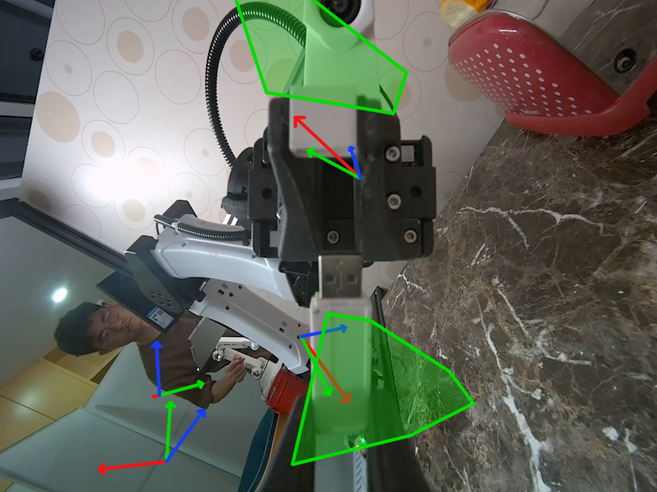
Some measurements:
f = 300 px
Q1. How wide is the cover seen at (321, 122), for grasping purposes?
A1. 1.8 centimetres

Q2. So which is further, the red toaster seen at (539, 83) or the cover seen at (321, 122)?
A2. The red toaster

